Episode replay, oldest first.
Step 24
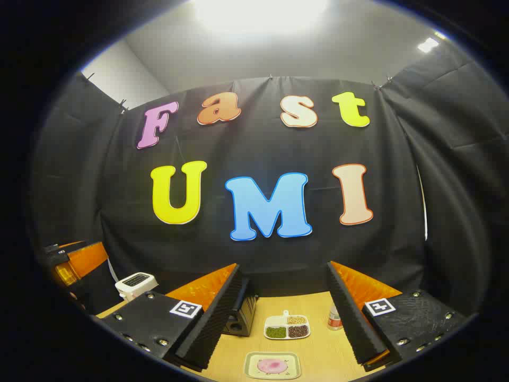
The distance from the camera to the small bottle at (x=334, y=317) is 33.6 cm.
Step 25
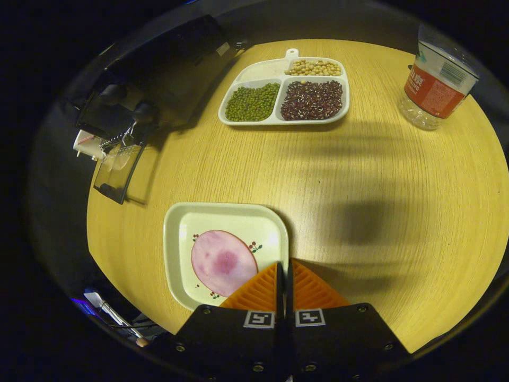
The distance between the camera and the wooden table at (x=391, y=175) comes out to 12.0 cm.
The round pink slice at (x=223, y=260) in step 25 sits 16.6 cm from the camera.
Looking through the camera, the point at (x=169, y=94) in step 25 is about 16.8 cm away.
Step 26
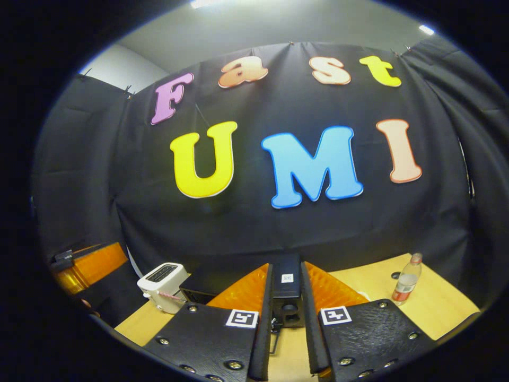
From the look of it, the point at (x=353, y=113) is 51.4 cm from the camera.
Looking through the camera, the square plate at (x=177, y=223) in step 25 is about 19.8 cm away.
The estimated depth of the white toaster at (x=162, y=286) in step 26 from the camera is 37.6 cm.
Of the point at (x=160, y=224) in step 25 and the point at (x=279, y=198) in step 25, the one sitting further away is the point at (x=160, y=224) in step 25.
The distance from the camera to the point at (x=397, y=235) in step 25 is 10.6 cm.
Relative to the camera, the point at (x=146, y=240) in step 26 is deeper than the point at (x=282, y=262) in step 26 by 18.5 cm.
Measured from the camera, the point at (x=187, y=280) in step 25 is 18.2 cm away.
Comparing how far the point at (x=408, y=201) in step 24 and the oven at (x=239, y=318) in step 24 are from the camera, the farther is the point at (x=408, y=201) in step 24.
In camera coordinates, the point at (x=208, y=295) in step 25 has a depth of 16.6 cm.
